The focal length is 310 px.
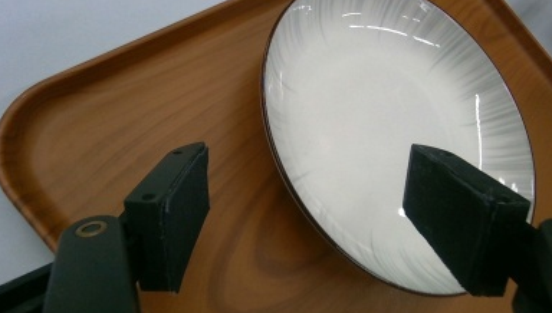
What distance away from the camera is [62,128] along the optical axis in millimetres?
131

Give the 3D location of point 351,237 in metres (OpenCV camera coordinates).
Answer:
(0.036, 0.039, 0.150)

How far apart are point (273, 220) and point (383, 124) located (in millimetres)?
95

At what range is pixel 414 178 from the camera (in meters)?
0.101

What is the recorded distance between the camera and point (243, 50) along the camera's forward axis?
17.6 centimetres

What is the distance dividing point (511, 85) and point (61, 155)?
0.330 meters

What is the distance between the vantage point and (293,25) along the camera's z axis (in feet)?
0.549

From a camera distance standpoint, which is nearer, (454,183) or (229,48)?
(454,183)

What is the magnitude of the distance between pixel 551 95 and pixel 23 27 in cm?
39.9

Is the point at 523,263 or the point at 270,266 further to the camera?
the point at 270,266

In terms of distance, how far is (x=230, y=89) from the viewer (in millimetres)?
165

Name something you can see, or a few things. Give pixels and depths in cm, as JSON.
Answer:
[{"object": "plate", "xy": [394, 117], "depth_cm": 20.0}, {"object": "tray", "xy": [117, 131], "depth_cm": 13.8}]

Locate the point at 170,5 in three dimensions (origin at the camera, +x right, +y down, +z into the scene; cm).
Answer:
(-5.8, -8.3, 17.2)

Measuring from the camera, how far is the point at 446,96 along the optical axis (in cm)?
21.6

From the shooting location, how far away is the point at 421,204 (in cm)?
9.6

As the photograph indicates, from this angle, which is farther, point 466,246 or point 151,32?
point 151,32

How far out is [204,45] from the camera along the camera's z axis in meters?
0.167

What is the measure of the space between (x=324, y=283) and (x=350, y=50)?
138 mm
